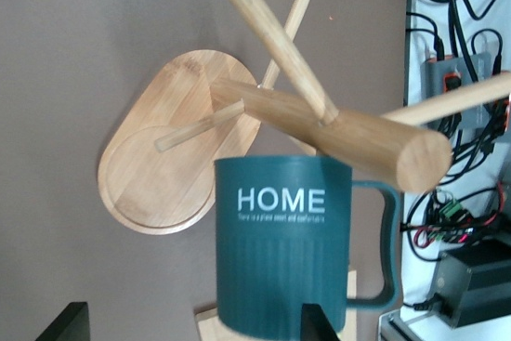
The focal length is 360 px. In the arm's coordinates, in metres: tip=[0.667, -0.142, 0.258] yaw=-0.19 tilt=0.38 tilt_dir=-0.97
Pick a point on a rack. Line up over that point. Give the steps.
Rack: at (159, 166)
Spot straight below the gripper: (144, 169)
Gap right in the picture ≈ 0.016 m
Gap up in the picture ≈ 0.002 m
Picture right, in the arm's axes = (cos(yaw), sin(yaw)) = (cos(-0.19), sin(-0.19)) = (0.982, -0.189)
Picture up, in the arm's axes = (-sin(yaw), cos(yaw)) = (0.189, 0.982)
Move = gap right · picture right + gap up · picture up = 0.016 · (0.982, -0.189) + 0.002 · (0.189, 0.982) = (0.016, -0.001) m
Target = tip + move = (0.667, -0.142) + (0.016, -0.001) = (0.683, -0.143) m
Length of the move = √(0.016² + (-0.001)²) = 0.016 m
Lined up before the move (within 0.02 m)? 0.016 < 0.02, so yes
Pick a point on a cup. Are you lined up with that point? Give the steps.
Cup: at (283, 258)
Spot straight below the gripper: (144, 169)
Gap right in the picture ≈ 0.049 m
Gap up in the picture ≈ 0.019 m (measured parallel to the ground, though from here the point appears below the landing spot)
Picture right, in the arm's axes = (cos(yaw), sin(yaw)) = (cos(-0.19), sin(-0.19)) = (0.982, -0.189)
Picture up, in the arm's axes = (-sin(yaw), cos(yaw)) = (0.189, 0.982)
Move = gap right · picture right + gap up · picture up = 0.049 · (0.982, -0.189) + 0.019 · (0.189, 0.982) = (0.052, 0.009) m
Target = tip + move = (0.667, -0.142) + (0.052, 0.009) = (0.719, -0.133) m
Length of the move = √(0.052² + 0.009²) = 0.053 m
Lined up (within 0.02 m)? 0.053 ≥ 0.02, so no
